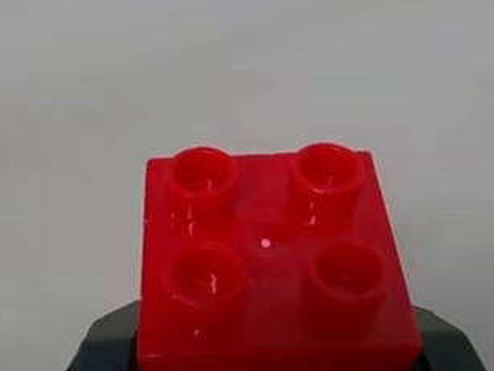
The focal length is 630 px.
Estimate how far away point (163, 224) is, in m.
0.078
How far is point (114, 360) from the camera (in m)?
0.071
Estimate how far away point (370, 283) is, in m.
0.069
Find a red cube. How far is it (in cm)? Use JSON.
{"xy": [278, 336], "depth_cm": 6.9}
